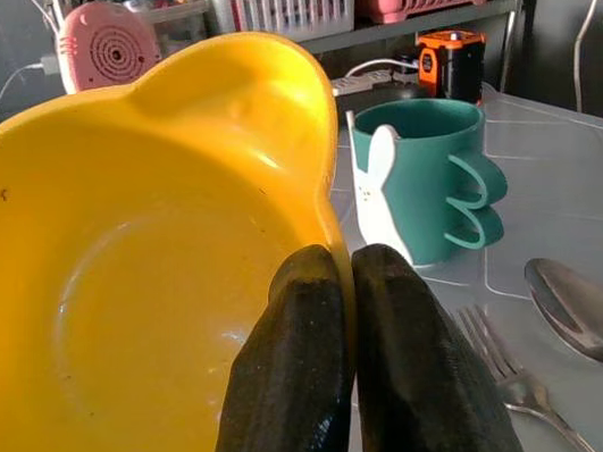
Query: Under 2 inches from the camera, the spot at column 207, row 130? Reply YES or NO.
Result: NO.
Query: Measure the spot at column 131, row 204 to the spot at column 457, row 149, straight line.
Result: Roughly 7.3 inches in a straight line.
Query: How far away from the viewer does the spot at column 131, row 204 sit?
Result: It's roughly 5.4 inches from the lens.
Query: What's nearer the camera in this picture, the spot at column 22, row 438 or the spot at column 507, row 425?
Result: The spot at column 507, row 425 is nearer.
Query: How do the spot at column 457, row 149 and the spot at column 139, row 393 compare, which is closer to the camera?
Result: the spot at column 139, row 393
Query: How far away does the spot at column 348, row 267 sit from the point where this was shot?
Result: It's 3.3 inches away.
